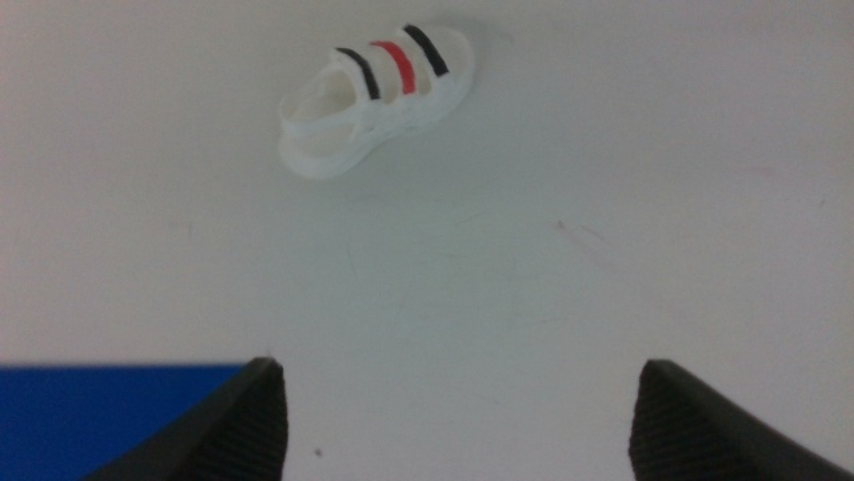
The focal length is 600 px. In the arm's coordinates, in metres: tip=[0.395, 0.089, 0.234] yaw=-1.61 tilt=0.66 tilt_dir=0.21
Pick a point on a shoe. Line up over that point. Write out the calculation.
Shoe: pixel (376, 96)
Spot straight below the gripper: (515, 410)
Error right in the image ~ -0.068 m
Error up in the image ~ 0.165 m
Image right, in the arm's axes = (cos(yaw), sin(yaw)) = (cos(-1.61), sin(-1.61)) = (-0.039, -0.999)
Image up, in the arm's axes = (-sin(yaw), cos(yaw)) = (0.999, -0.039)
Move = error right * image right + error up * image up = -0.068 * (-0.039, -0.999) + 0.165 * (0.999, -0.039) = (0.167, 0.061) m
New position = tip + move = (0.395, 0.089) + (0.167, 0.061) = (0.562, 0.150) m
Length of the move = sqrt(0.167**2 + 0.061**2) = 0.178 m
Already lined up (within 0.02 m)? 0.178 >= 0.02, so no
